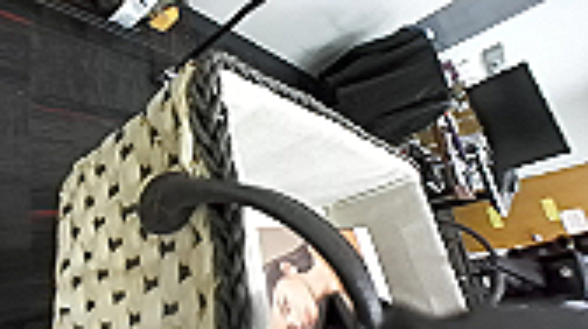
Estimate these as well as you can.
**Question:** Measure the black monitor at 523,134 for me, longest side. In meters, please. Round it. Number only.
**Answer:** 0.54

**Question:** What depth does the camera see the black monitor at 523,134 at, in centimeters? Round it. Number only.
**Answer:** 177

